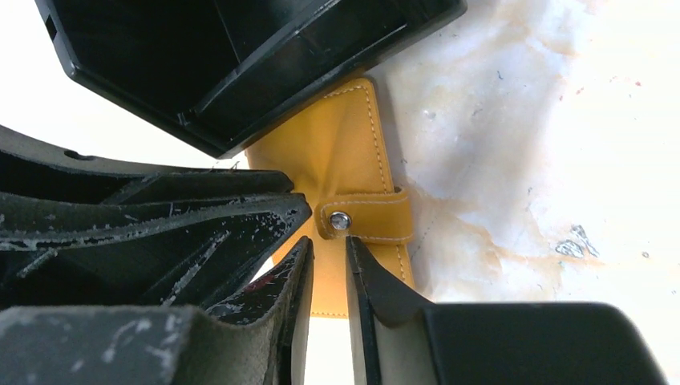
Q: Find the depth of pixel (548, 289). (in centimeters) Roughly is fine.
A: That's 13 centimeters.
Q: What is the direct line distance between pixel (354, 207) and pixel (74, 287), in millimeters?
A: I get 95 millimeters.
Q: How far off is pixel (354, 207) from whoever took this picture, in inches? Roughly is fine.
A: I'd say 6 inches.
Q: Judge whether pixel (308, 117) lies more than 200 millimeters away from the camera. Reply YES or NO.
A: NO
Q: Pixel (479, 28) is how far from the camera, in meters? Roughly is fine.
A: Estimated at 0.12 meters.
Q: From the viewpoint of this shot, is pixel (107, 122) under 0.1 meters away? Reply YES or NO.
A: NO
